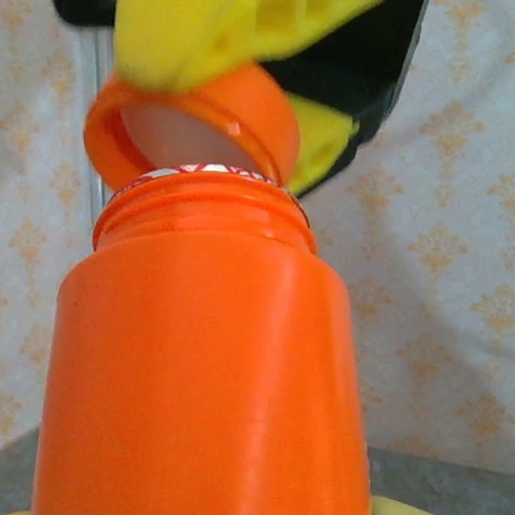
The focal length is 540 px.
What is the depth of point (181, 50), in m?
0.103
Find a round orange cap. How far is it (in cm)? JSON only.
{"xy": [236, 120], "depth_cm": 10.8}
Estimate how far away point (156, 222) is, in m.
0.084
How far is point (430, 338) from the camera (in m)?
0.612
